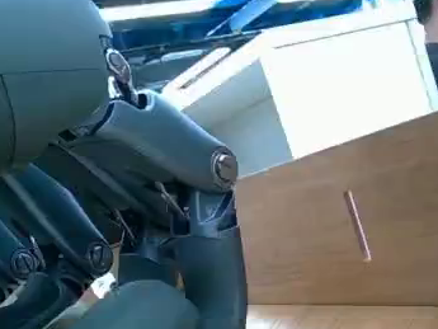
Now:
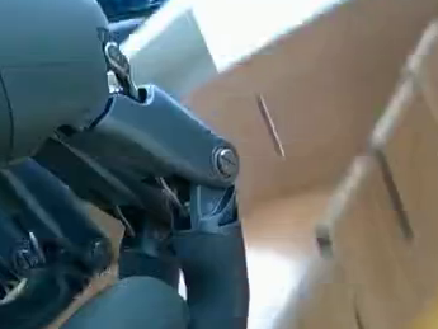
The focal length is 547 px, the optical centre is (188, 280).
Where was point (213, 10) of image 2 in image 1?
[282, 65]
